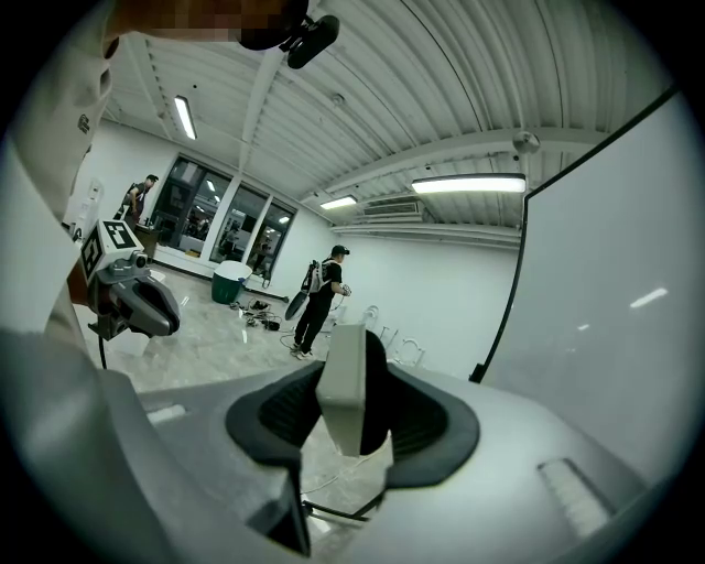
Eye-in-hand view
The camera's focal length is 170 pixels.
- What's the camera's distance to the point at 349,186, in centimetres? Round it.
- It's 291 cm away.
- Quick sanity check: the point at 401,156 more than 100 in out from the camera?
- nope
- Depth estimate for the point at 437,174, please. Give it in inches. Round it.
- Around 70 in.
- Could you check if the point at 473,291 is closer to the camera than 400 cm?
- yep
